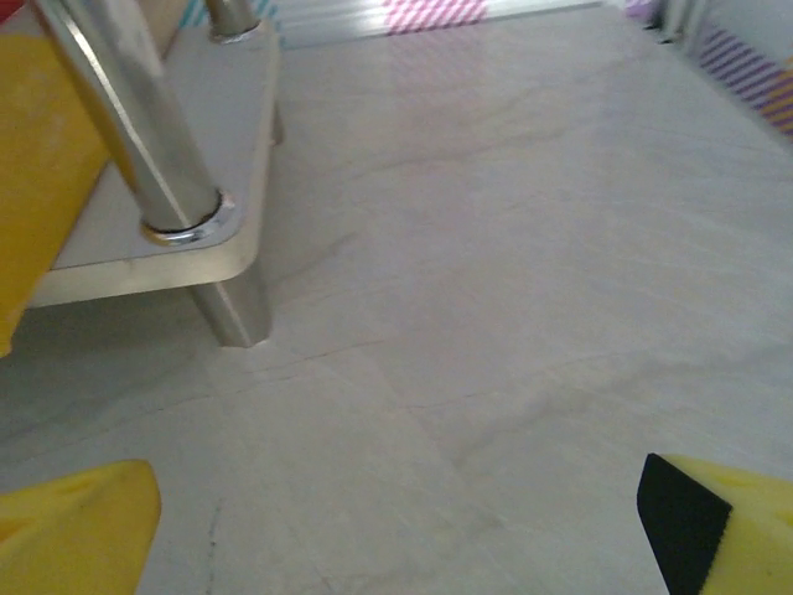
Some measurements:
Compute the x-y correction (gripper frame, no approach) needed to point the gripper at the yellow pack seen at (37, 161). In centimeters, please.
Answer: Move 11.6 centimeters to the left and 4.3 centimeters up.
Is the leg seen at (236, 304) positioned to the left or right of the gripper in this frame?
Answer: I'd say left.
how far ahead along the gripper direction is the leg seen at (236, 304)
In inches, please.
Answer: 4.0 inches ahead.
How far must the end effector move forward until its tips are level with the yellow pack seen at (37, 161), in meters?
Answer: Estimated 0.092 meters.
